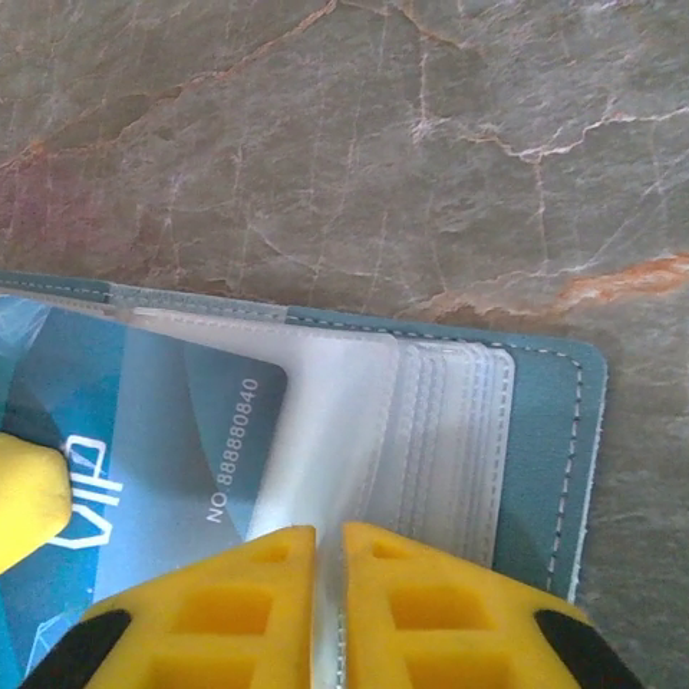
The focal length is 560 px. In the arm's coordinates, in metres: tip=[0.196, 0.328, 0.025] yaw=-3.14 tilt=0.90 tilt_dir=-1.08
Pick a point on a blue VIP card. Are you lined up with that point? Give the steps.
Blue VIP card: at (161, 422)
Where the gripper would land if it went straight down: (367, 547)
Error right in the picture ≈ -0.029 m
Error up in the picture ≈ 0.022 m
Picture right, in the arm's axes = (cos(yaw), sin(yaw)) = (cos(-3.14), sin(-3.14)) = (-1.000, -0.002)
Picture up, in the arm's axes = (-sin(yaw), cos(yaw)) = (0.002, -1.000)
Move = error right × picture right + error up × picture up = -0.029 × (-1.000, -0.002) + 0.022 × (0.002, -1.000) = (0.029, -0.022) m
New position = tip + move = (0.196, 0.328) + (0.029, -0.022) = (0.225, 0.306) m
Length of the move = √(0.029² + (-0.022)²) = 0.036 m
Lined up (within 0.02 m)? 0.036 ≥ 0.02, so no
